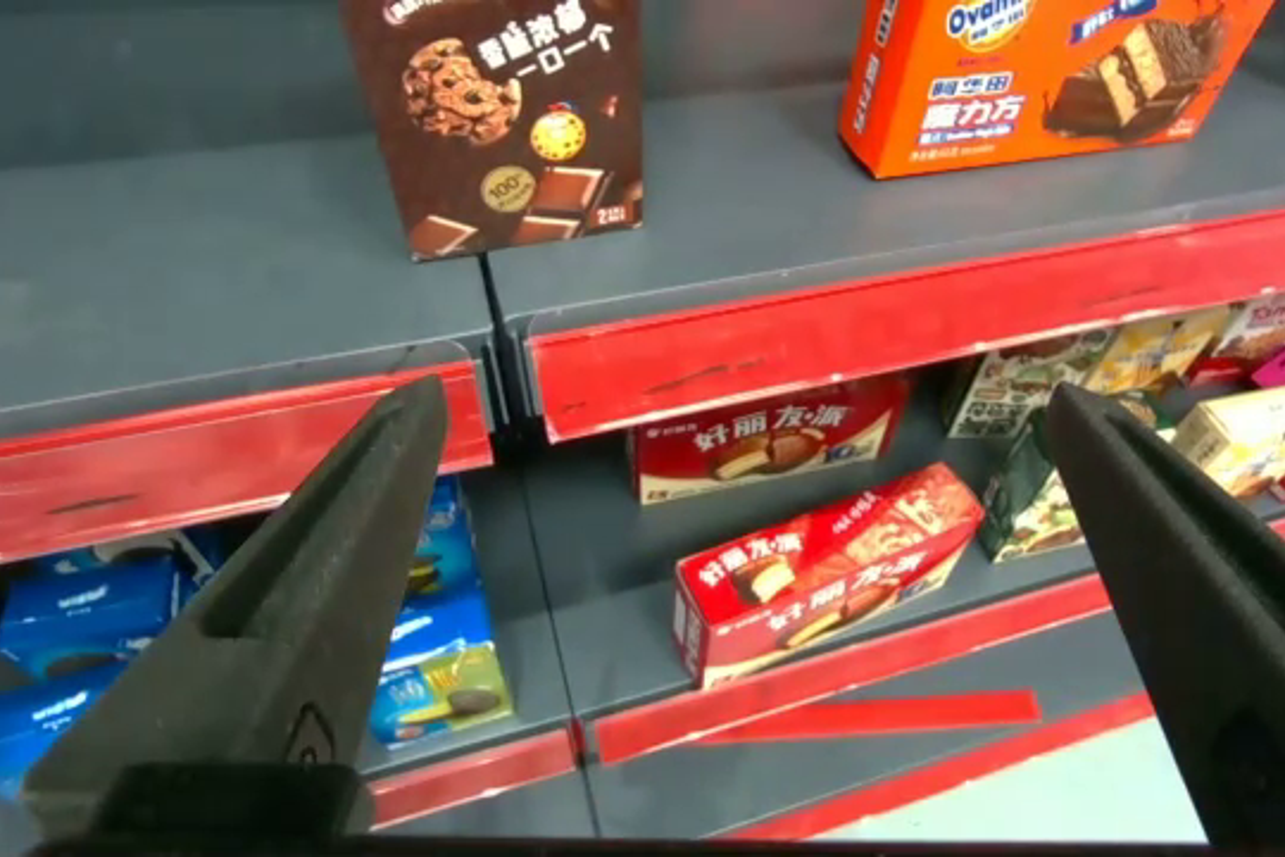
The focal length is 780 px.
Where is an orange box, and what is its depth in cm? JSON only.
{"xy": [998, 82], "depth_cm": 30.3}
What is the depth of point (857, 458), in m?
0.746
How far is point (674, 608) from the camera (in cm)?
58.2
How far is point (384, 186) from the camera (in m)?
0.307
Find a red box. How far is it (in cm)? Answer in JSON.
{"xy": [781, 586], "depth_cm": 54.4}
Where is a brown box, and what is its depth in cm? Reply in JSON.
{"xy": [500, 79], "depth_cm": 23.2}
